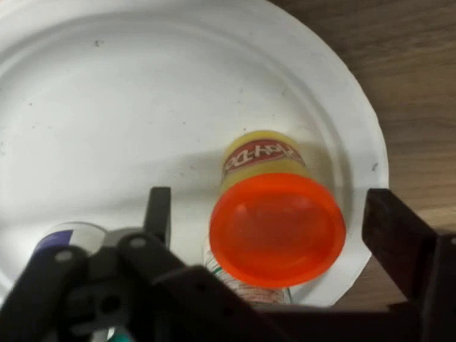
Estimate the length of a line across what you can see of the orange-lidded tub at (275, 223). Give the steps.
Physical size ~ 4.8 cm
Edge pixels: (218, 199), (346, 229)
Apparent size = sqrt((346 - 218)**2 + (229 - 199)**2) = 131 px
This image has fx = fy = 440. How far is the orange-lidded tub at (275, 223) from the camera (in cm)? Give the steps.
Depth = focal length * physical size / apparent size = 440 * 4.8 / 131 = 16.1 cm
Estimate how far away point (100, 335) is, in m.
0.19
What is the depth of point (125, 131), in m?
0.20
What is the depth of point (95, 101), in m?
0.20
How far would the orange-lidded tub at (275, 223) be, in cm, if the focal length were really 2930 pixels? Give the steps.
Depth = focal length * physical size / apparent size = 2930 * 4.8 / 131 = 107.4 cm
